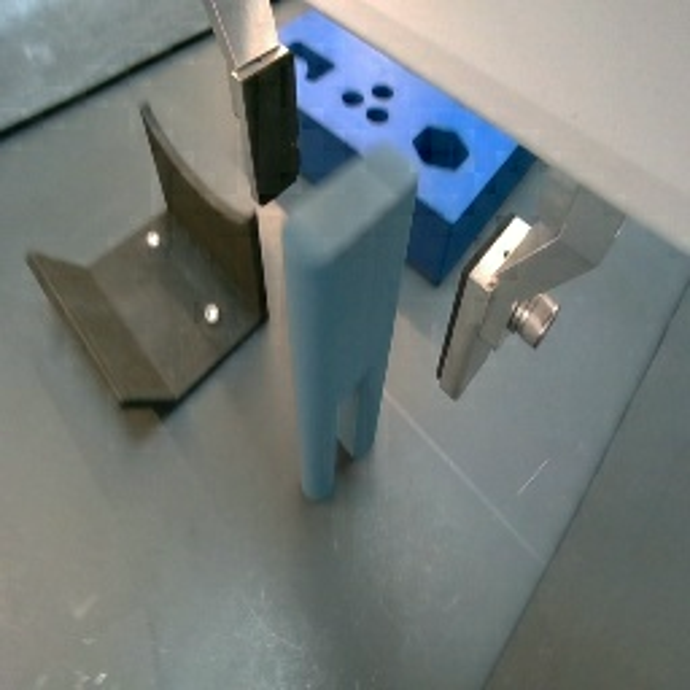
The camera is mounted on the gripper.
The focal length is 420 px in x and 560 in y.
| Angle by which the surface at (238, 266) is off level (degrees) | 89 |
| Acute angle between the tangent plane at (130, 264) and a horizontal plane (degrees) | 0 |
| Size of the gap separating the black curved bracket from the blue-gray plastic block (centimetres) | 8.0 |
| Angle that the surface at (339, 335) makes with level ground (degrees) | 89 |
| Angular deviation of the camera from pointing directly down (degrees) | 36 |
